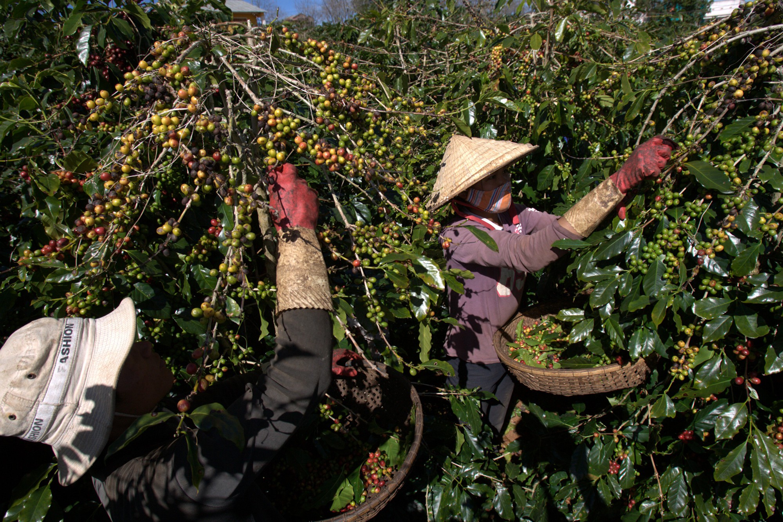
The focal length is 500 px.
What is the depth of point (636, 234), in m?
1.394
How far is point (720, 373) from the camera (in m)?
1.384
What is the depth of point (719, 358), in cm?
138.6
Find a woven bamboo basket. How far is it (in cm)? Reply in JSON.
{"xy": [566, 375], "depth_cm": 157.6}
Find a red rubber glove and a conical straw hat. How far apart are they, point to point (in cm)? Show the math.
Red rubber glove: at (642, 167), depth ≈ 133.2 cm
Conical straw hat: at (472, 165), depth ≈ 156.7 cm
Offset in the image plane ≈ 41.9 cm
Depth offset = 156.7 - 133.2 = 23.5 cm
Total distance = √(offset in the image plane² + depth offset²) = √(41.9² + 23.5²) = 48.0 cm
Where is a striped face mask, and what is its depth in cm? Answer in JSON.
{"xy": [491, 198], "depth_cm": 168.4}
